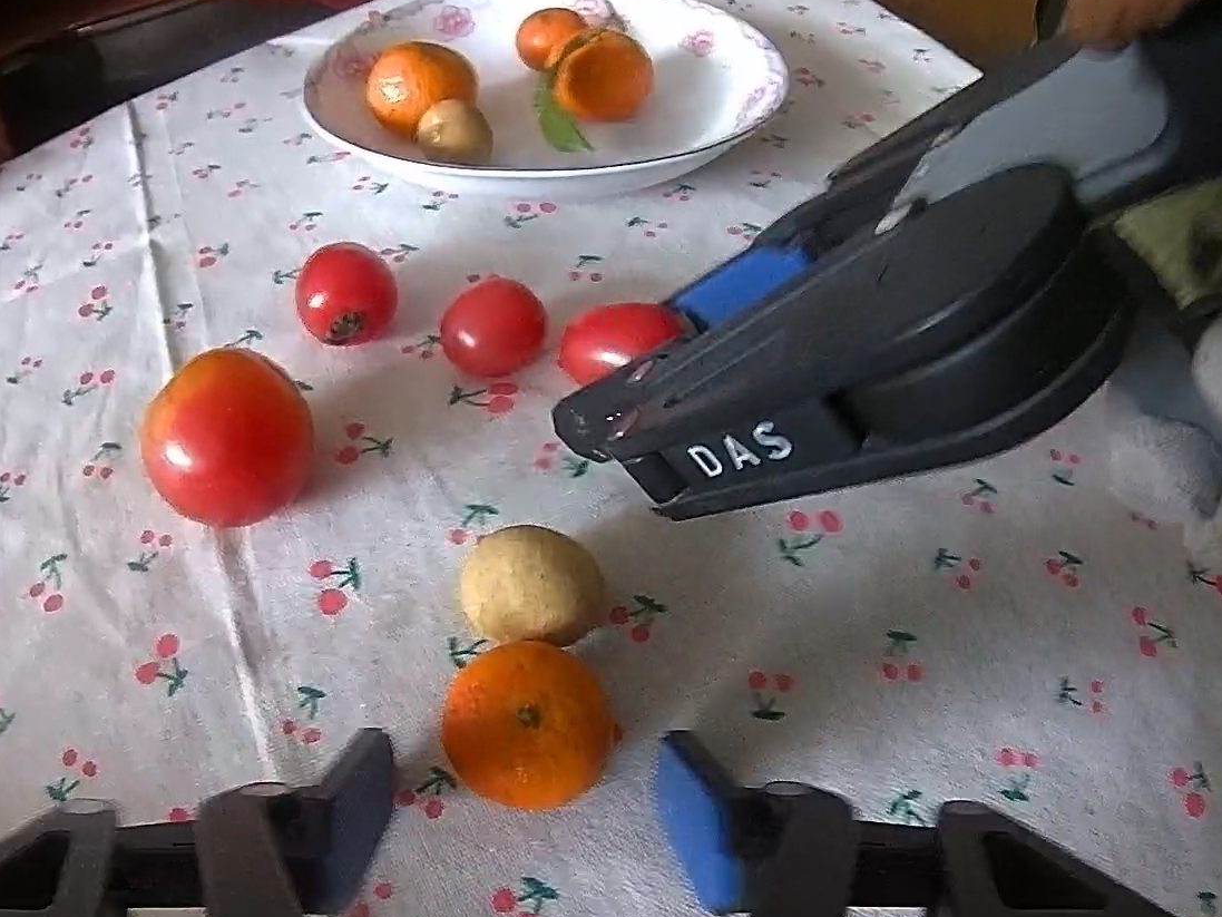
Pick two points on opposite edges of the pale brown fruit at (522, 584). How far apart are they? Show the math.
Real span ≈ 3.1 cm
Edges: (460, 582), (606, 587)
Apparent span = sqrt((606 - 460)^2 + (587 - 582)^2) = 146 px
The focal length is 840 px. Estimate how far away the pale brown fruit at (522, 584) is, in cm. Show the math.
Distance from the camera = focal length * real span / apparent span = 840 * 3.1 / 146 = 17.8 cm
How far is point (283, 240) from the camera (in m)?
0.270
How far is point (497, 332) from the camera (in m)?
0.214
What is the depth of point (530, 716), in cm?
15.0
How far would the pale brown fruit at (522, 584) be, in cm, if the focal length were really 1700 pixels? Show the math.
Distance from the camera = focal length * real span / apparent span = 1700 * 3.1 / 146 = 36.1 cm
